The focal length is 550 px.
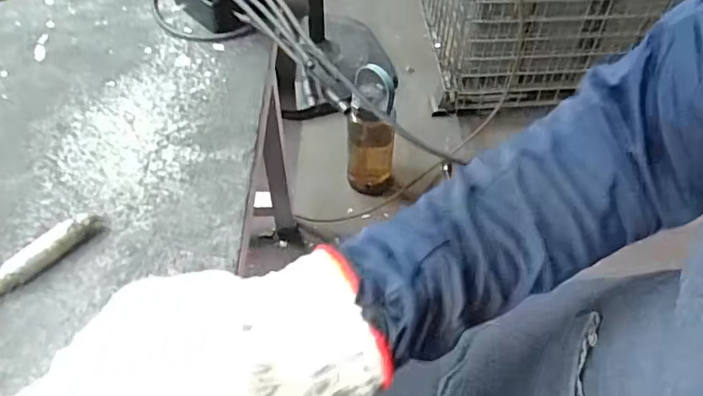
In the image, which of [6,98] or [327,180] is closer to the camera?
[6,98]

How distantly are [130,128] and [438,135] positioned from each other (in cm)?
118.8

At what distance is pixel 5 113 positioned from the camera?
0.456 m

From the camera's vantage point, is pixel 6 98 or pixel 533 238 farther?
pixel 6 98

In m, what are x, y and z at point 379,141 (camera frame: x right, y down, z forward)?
(0.065, -0.128, 1.249)

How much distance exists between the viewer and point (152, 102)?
46.4cm

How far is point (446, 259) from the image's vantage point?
256 mm

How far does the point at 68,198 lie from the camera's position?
1.313 ft

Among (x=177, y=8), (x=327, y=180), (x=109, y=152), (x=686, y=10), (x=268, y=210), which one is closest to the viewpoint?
(x=686, y=10)

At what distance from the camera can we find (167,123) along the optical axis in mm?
448

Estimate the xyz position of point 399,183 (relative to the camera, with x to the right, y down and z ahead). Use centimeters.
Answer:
(12.1, -3.7, 135.6)

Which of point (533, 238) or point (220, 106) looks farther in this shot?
point (220, 106)

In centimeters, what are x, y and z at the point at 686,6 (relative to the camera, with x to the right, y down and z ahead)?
(16.4, -9.3, 25.9)

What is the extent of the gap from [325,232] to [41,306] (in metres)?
0.946

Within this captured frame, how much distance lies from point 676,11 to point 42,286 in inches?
15.49

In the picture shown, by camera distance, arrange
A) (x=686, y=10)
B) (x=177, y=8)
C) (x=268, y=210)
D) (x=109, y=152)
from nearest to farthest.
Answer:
(x=686, y=10) → (x=109, y=152) → (x=177, y=8) → (x=268, y=210)

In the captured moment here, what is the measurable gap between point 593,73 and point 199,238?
0.267 m

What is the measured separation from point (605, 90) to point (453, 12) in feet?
4.007

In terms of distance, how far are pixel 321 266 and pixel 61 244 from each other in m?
0.197

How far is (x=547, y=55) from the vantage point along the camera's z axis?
136.3 centimetres

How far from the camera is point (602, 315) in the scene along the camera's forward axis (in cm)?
32.1

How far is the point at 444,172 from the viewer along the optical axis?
1.415 metres

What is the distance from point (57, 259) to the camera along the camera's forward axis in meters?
0.363
